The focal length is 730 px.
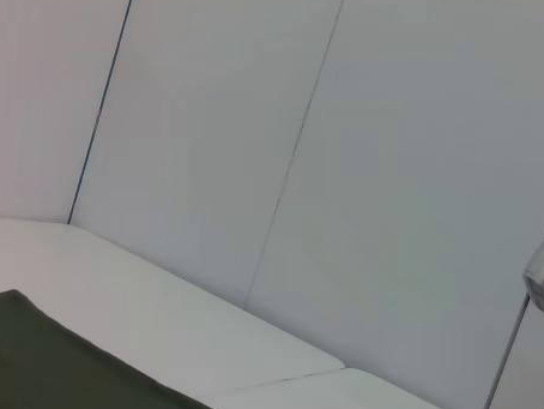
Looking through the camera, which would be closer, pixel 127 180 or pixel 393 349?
pixel 393 349

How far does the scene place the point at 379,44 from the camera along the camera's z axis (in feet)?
3.266

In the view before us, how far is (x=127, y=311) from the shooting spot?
880mm

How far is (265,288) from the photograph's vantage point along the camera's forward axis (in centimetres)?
105.7

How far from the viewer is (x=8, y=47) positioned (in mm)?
1062

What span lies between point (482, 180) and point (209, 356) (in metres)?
0.397

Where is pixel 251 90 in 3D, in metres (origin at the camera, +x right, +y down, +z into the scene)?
(-0.031, -0.169, 1.094)

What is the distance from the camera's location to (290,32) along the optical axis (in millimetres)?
1070

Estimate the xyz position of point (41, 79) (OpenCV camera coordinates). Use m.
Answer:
(-0.344, -0.185, 1.119)

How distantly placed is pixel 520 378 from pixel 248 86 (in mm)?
559

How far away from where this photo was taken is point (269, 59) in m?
1.083

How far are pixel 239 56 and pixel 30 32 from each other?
0.984 feet

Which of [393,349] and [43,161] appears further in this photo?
[43,161]

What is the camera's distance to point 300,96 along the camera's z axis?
105.4 centimetres

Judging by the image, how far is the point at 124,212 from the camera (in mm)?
1196

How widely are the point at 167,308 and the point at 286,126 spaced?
0.316 metres

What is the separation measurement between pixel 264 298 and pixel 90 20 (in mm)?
507

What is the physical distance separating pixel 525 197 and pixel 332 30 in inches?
14.21

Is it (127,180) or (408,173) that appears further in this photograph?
(127,180)

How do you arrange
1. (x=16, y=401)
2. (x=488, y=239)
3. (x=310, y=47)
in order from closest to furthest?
(x=16, y=401)
(x=488, y=239)
(x=310, y=47)

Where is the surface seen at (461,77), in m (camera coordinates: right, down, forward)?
(0.240, -0.160, 0.928)

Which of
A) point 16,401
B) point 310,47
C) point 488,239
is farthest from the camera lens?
point 310,47

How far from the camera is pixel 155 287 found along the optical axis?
1.026m
